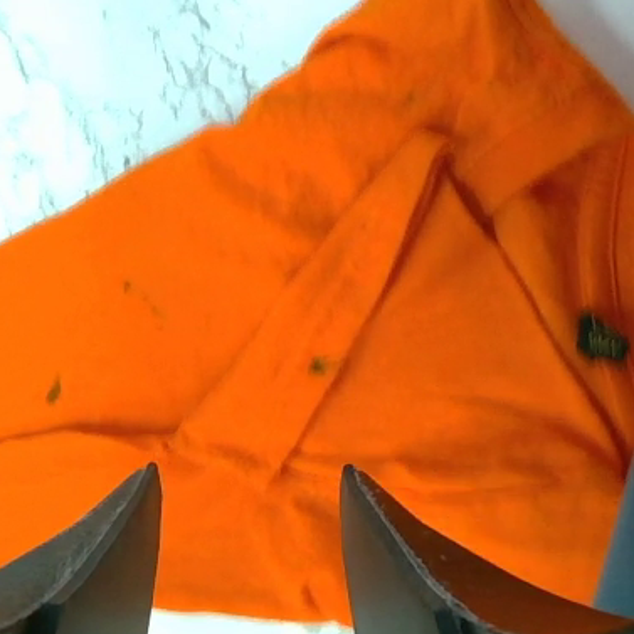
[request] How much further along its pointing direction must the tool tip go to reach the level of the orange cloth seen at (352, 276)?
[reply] about 13.1 centimetres
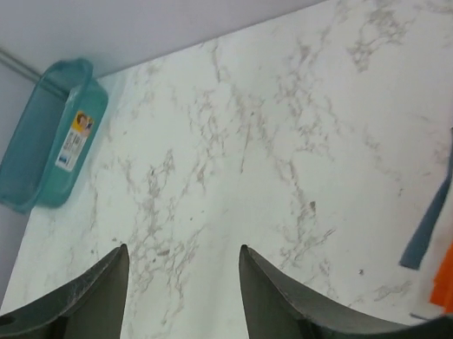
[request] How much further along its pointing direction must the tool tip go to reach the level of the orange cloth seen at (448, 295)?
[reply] about 0.7 centimetres
